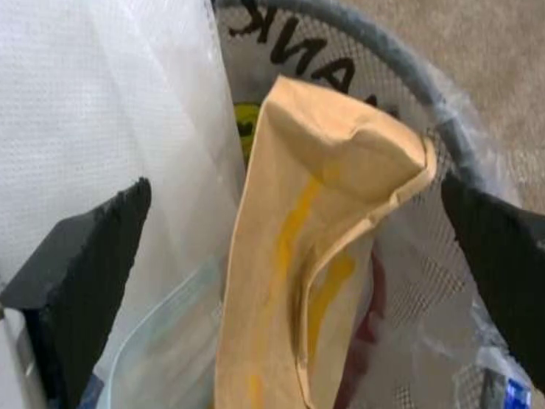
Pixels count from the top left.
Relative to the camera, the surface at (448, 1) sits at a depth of 60 cm.
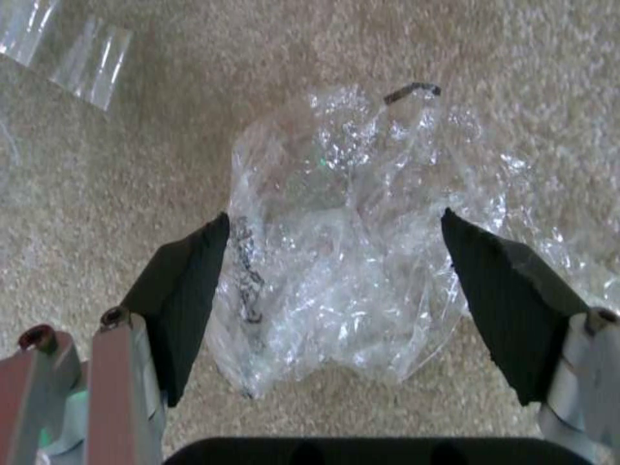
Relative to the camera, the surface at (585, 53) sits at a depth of 15 cm.
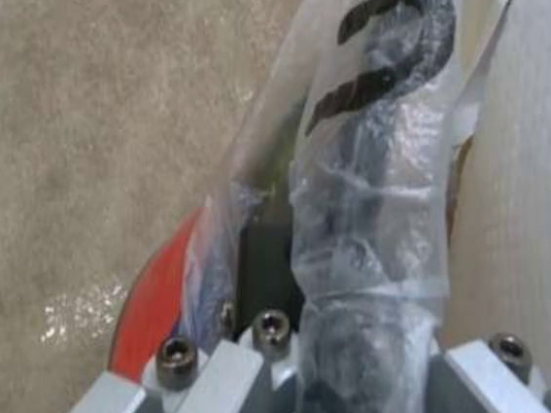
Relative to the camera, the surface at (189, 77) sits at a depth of 59 cm.
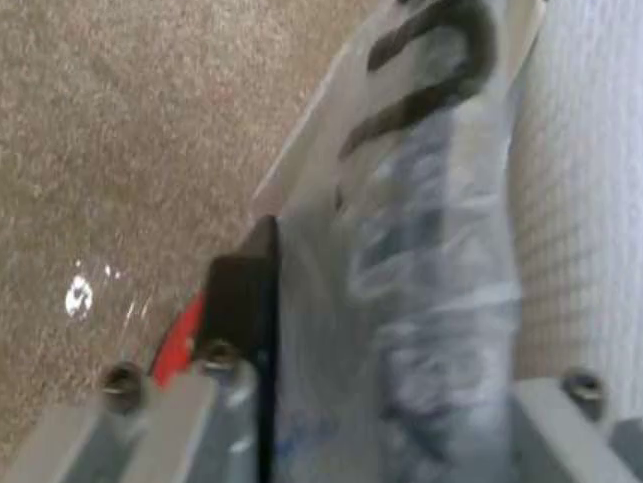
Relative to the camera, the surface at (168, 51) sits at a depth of 34 cm.
